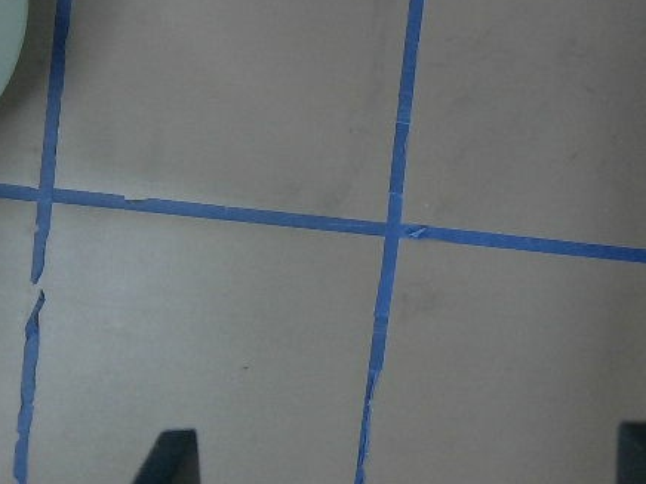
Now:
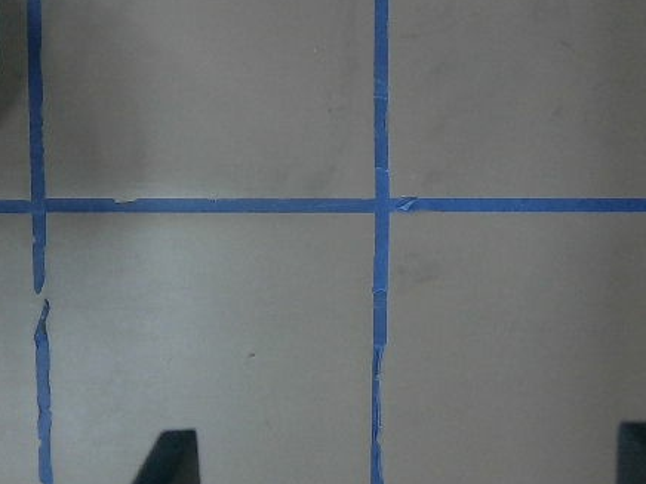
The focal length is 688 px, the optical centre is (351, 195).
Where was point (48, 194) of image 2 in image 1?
[56, 184]
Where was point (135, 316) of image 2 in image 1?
[131, 316]
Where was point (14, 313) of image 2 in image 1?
[7, 301]
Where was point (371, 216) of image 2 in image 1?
[380, 240]
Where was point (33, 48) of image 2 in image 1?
[59, 35]
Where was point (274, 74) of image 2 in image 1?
[299, 88]
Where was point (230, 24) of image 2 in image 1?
[260, 34]
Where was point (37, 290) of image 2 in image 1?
[34, 280]
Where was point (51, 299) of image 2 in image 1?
[47, 291]
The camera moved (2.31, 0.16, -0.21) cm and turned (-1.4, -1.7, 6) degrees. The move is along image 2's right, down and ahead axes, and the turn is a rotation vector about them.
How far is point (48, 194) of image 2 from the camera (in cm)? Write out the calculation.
Same point in image 1: (56, 184)
Lens distortion: small
Corrected for the turn = (56, 184) rotated by (1.4, 1.7, -6) degrees = (79, 197)
Disparity in x = 79 − 48 = 31 px
Pixels from centre = 79 − 351 = -272 px
Depth = (focal length × move right − pixels from centre × move ahead) / disparity = (688 × 2.31 − (-272) × (-0.21)) / 31 = (1589.28 − 57.12) / 31 = 1532.16 / 31 = 49.4 cm
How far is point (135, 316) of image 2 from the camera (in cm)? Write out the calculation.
Same point in image 1: (131, 316)
Lens distortion: small
Corrected for the turn = (131, 316) rotated by (1.4, 1.7, -6) degrees = (167, 319)
Disparity in x = 167 − 135 = 32 px
Pixels from centre = 167 − 351 = -184 px
Depth = (focal length × move right − pixels from centre × move ahead) / disparity = (688 × 2.31 − (-184) × (-0.21)) / 32 = (1589.28 − 38.64) / 32 = 1550.64 / 32 = 48.5 cm
